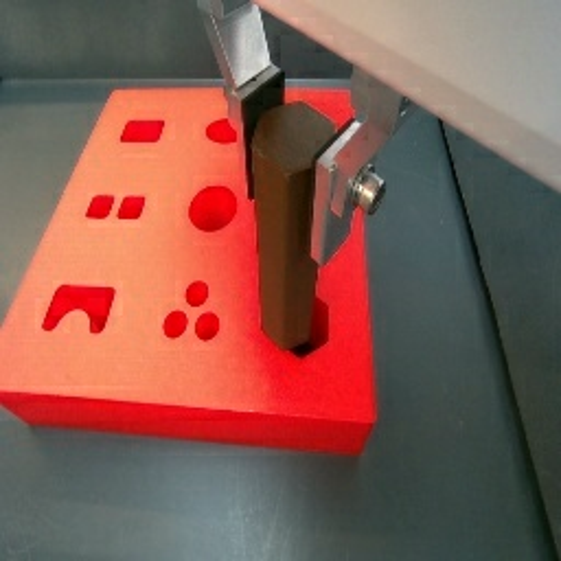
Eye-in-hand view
How much distance separates the camera from the surface at x=239, y=182 in inches? Just the number.
10.3
Estimate the camera's range to the surface at x=172, y=481. Give it in inches. Just the number.
8.5
Depth comparison between the surface at x=474, y=424 and the surface at x=430, y=130: which is farther?
surface at x=430, y=130
Guess how far the surface at x=226, y=408 is from the lens. Give it in inches. Just the number.
7.3
How far does the surface at x=417, y=380 lie from the point of view of this shot in inches? Just the number.
9.4
i need the depth for the surface at x=329, y=470
Give it in inches. Just the number.
8.5
